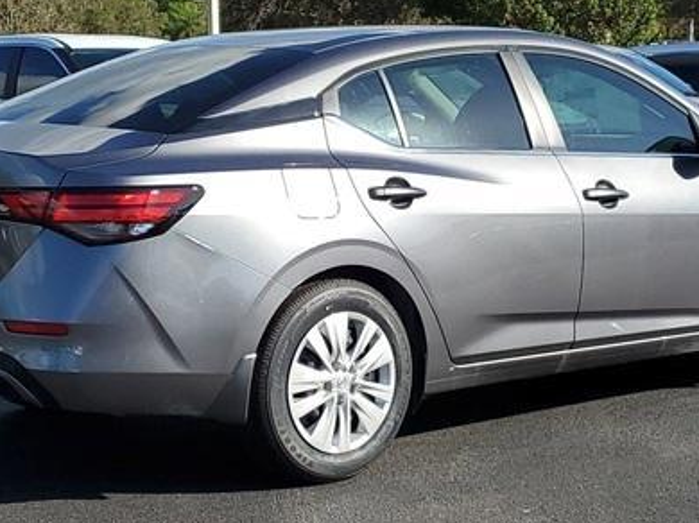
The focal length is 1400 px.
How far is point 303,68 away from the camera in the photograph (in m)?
5.17

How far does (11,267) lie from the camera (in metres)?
4.62

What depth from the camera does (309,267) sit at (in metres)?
4.84

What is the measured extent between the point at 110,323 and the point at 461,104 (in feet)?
5.76

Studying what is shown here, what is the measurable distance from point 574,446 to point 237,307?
1.64 m

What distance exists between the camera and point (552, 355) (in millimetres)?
5627

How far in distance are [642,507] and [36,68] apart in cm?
907

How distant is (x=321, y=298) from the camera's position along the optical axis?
4894 millimetres

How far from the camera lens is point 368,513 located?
4.75 meters

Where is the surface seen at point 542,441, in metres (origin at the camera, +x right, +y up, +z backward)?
(0.77, -0.72, -5.64)

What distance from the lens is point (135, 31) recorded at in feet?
250

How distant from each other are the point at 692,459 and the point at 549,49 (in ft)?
5.81

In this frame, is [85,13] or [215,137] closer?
[215,137]

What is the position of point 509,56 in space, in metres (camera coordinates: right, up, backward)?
(0.65, 0.83, -5.69)

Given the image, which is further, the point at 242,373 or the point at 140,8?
the point at 140,8

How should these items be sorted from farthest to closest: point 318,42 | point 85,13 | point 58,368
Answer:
1. point 85,13
2. point 318,42
3. point 58,368

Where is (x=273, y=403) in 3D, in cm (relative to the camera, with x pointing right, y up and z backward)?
(-26, -49, -481)

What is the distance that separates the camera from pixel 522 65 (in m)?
5.69

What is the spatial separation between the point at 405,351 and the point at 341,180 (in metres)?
0.68

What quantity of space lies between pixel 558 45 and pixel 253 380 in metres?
2.09

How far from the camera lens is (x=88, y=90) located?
5508 mm

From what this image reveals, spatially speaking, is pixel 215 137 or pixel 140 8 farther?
pixel 140 8

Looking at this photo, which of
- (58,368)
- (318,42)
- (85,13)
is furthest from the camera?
(85,13)
